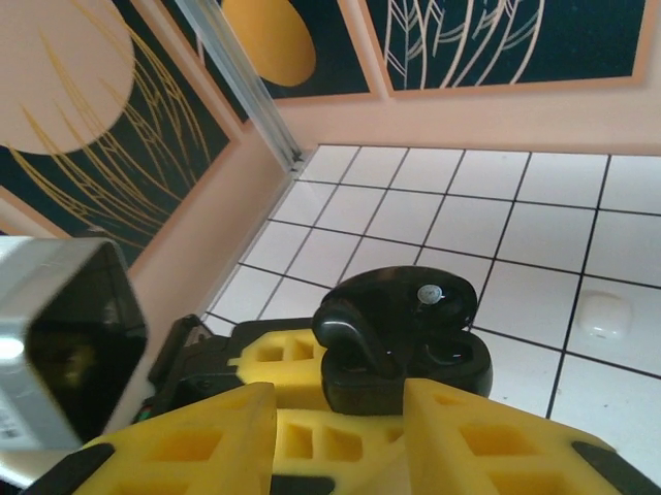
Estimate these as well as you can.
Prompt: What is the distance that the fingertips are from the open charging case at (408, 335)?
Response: around 40 mm

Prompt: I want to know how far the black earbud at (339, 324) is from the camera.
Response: around 121 mm

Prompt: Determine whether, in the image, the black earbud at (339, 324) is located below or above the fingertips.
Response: above

